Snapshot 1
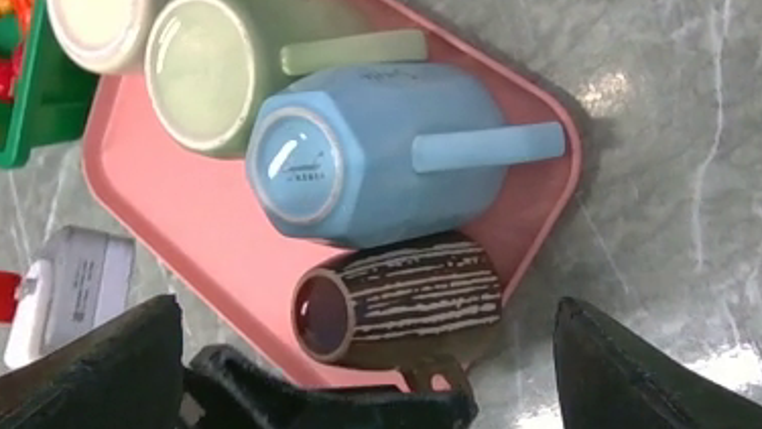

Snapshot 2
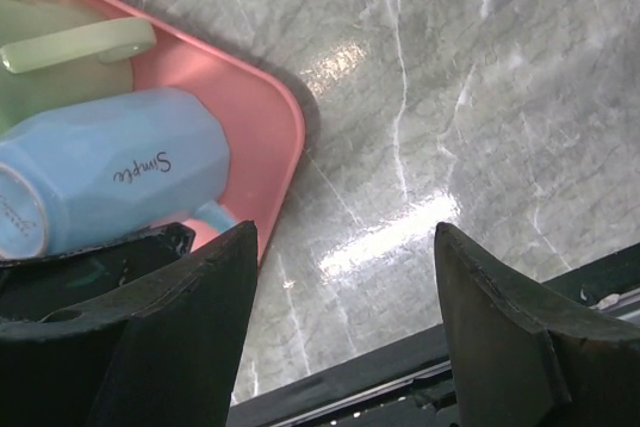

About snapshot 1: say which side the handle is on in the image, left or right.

right

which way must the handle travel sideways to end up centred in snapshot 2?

right

